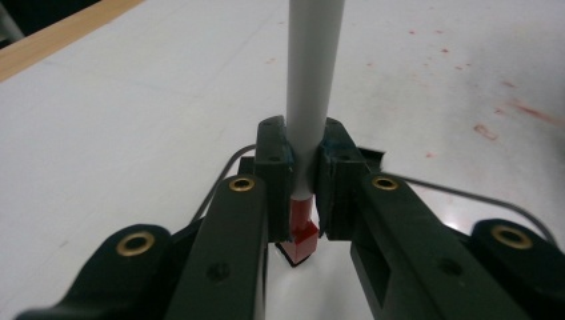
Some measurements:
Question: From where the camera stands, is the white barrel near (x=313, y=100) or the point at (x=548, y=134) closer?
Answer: the white barrel near (x=313, y=100)

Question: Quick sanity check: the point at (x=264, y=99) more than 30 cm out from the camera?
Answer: nope

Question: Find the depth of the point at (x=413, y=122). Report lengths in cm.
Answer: about 19.1 cm

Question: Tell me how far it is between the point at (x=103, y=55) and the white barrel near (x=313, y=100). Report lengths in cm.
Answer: about 25.2 cm

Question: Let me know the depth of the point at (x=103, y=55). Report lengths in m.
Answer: about 0.252 m

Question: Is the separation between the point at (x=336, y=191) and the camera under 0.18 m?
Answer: yep

